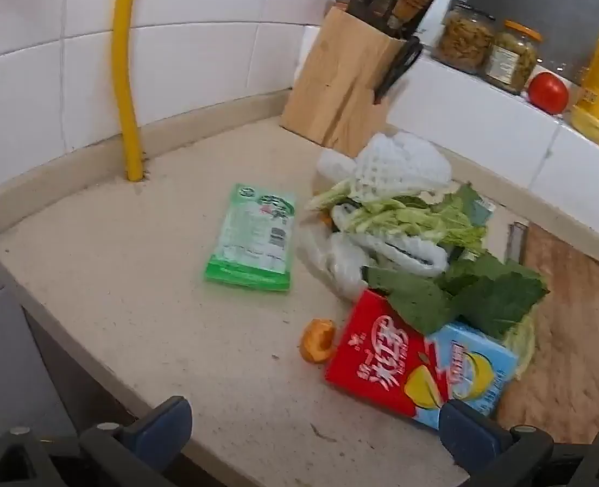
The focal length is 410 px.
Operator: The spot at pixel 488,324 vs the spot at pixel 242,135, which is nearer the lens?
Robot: The spot at pixel 488,324
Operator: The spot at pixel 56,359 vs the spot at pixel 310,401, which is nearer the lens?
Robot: The spot at pixel 310,401
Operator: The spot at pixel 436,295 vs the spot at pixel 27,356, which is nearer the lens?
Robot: The spot at pixel 436,295
